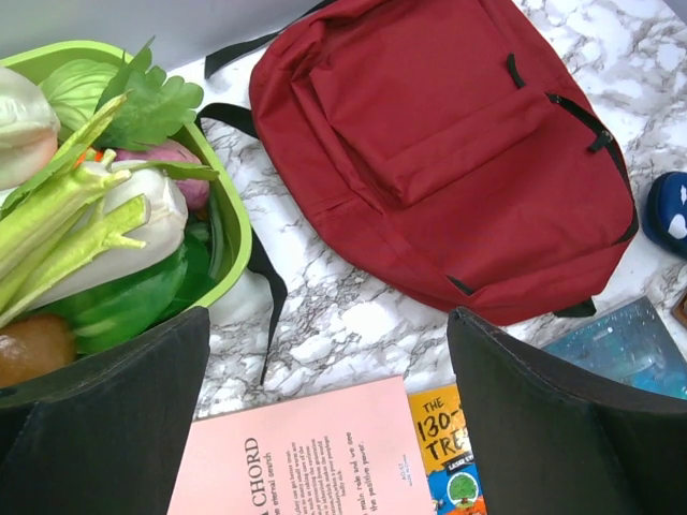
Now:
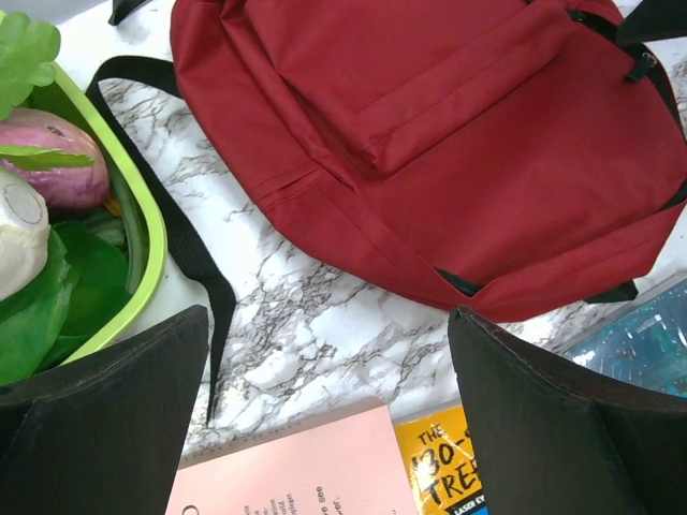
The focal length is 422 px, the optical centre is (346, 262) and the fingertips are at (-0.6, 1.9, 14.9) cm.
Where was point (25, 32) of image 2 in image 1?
[180, 88]
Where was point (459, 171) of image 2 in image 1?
[463, 206]
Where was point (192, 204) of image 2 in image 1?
[256, 217]
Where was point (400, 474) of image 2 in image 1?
[410, 430]
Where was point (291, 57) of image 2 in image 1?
[340, 113]
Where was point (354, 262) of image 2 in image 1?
[382, 267]
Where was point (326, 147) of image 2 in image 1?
[363, 182]
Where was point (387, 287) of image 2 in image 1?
[405, 289]
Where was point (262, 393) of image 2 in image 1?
[302, 366]
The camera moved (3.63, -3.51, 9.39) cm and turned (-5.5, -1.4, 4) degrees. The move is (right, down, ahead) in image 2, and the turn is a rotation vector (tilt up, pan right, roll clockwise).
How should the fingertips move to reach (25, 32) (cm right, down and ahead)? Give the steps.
In image 1: (180, 88)
Lens distortion: small
With the camera's turn undone = (180, 88) rotated by (5.5, 1.4, -4) degrees = (171, 53)
Disparity in x = 171 - 25 = 146 px
Pixels from centre = 171 - 346 = -175 px
Depth = (focal length * move right - pixels from centre * move ahead) / disparity = (422 * 3.63 - (-175) * 9.39) / 146 = (1531.86 - (-1643.25)) / 146 = 3175.11 / 146 = 21.7 cm
Right of the camera: about -16.7 cm
Down from the camera: about -12.0 cm
Offset = (right, down, depth) - fingertips = (-16.7, -12.0, 21.7) - (-0.6, 1.9, 14.9) = (-16.1, -13.9, 6.8) cm
Would closing now pinch that exact spot? no
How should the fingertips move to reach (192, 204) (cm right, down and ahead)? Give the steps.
In image 1: (256, 217)
Lens distortion: small
With the camera's turn undone = (256, 217) rotated by (5.5, 1.4, -4) degrees = (261, 182)
Disparity in x = 261 - 192 = 69 px
Pixels from centre = 261 - 346 = -85 px
Depth = (focal length * move right - pixels from centre * move ahead) / disparity = (422 * 3.63 - (-85) * 9.39) / 69 = (1531.86 - (-798.15)) / 69 = 2330.01 / 69 = 33.8 cm
Right of the camera = (x - centre x) * depth / focal length = (192 - 346) * 33.8 / 422 = -12.3 cm
Down from the camera = (y - centre y) * depth / focal length = (204 - 262) * 33.8 / 422 = -4.6 cm
Offset = (right, down, depth) - fingertips = (-12.3, -4.6, 33.8) - (-0.6, 1.9, 14.9) = (-11.7, -6.5, 18.9) cm
Would closing now pinch that exact spot? no
